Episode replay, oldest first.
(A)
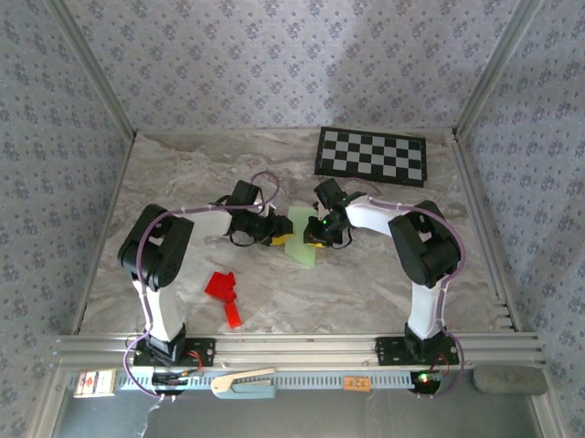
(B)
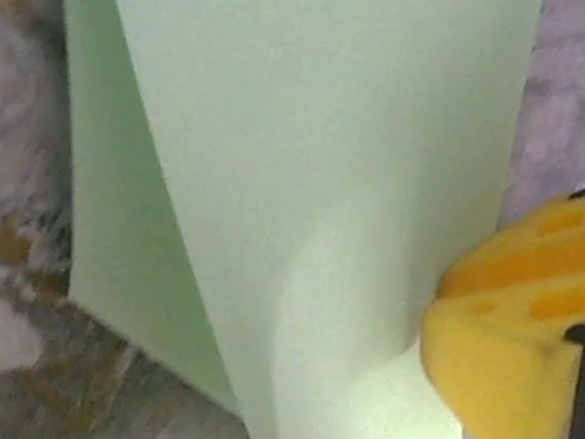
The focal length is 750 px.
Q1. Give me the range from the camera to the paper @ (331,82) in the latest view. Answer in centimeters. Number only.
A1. 11.4

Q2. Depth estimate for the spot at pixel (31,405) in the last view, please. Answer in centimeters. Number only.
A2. 9.3

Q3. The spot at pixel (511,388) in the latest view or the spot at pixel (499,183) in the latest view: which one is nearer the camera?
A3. spot at pixel (511,388) in the latest view

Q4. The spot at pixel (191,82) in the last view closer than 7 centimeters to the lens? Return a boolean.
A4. False

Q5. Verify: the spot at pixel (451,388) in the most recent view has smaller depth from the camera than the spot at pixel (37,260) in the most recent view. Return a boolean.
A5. False

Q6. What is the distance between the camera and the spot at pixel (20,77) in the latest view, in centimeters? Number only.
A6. 8.2

